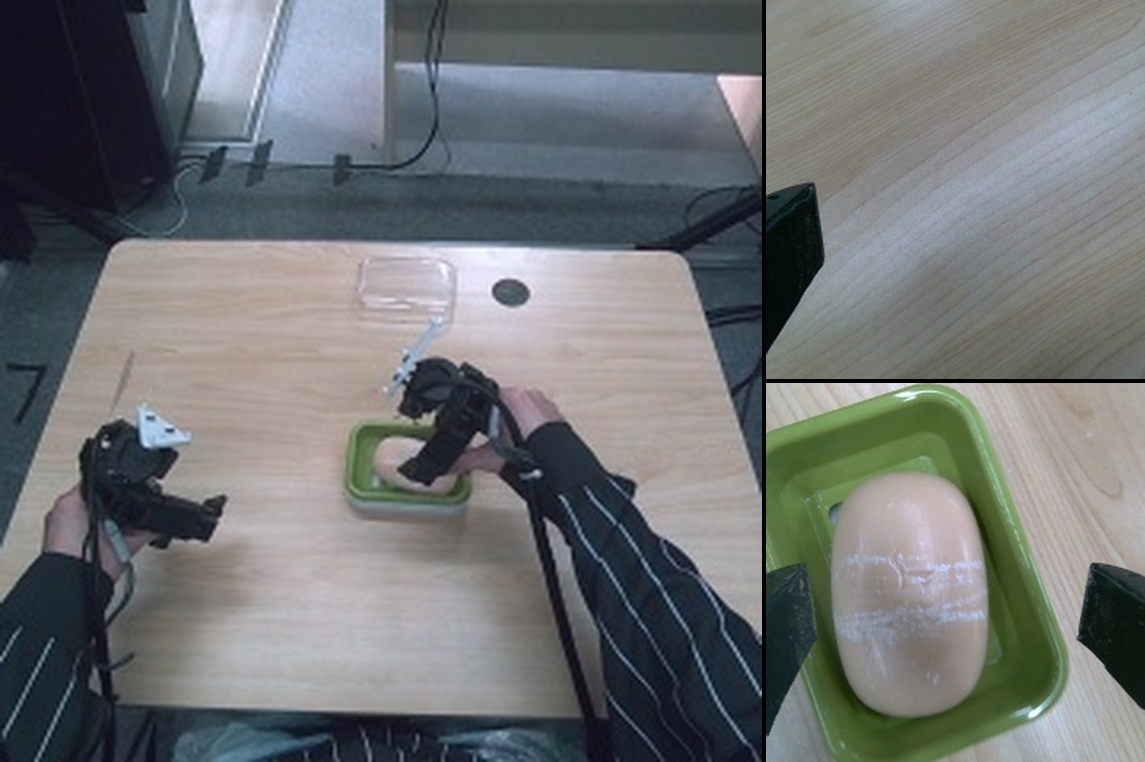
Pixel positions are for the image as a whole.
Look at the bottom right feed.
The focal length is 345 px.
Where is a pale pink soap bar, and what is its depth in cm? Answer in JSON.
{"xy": [910, 592], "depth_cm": 11.2}
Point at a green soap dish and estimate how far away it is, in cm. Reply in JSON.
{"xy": [766, 470], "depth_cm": 12.4}
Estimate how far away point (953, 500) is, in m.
0.118
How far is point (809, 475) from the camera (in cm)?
14.0
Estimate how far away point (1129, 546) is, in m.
0.160
